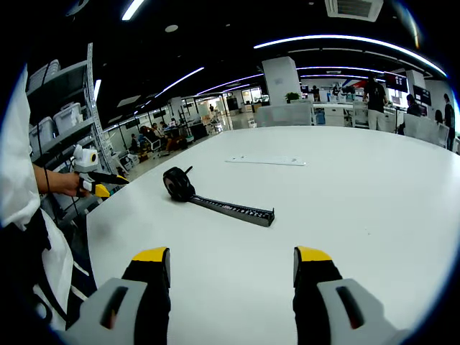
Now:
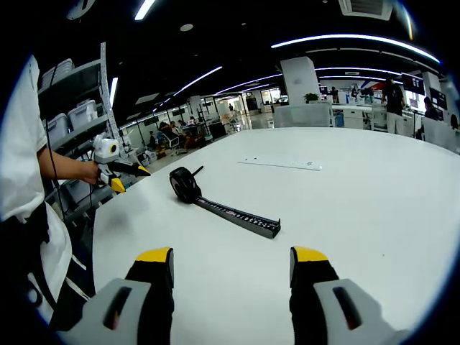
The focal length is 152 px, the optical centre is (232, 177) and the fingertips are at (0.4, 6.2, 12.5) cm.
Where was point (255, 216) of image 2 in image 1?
[250, 208]
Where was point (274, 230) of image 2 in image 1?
[269, 218]
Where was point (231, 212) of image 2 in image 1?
[227, 206]
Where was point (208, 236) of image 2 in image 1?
[207, 230]
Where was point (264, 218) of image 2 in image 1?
[259, 209]
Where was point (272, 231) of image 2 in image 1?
[267, 220]
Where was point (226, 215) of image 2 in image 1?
[223, 210]
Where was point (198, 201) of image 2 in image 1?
[192, 199]
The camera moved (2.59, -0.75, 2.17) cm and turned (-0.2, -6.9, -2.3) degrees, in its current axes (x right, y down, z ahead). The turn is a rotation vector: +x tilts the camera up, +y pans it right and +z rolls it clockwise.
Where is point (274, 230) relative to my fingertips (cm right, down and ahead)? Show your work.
Match in image 1: (269, 218)
Lens distortion: too large to triangulate
Depth by eye ≈ 21.9 cm
Right of the camera ≈ 6.5 cm
Down from the camera ≈ 8.2 cm
From the fingertips = (right, down, depth) - fingertips = (6.5, 8.2, 21.9) - (0.4, 6.2, 12.5) = (6.1, 2.0, 9.4) cm
Is that point where the fingertips would close? no
